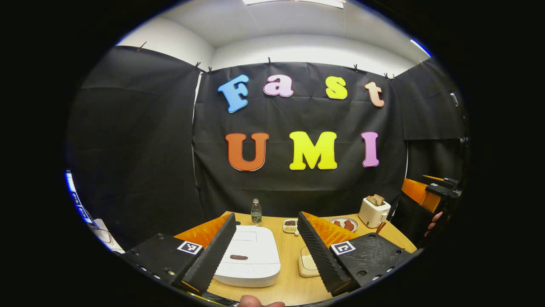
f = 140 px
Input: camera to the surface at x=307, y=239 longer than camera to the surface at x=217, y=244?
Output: Yes.
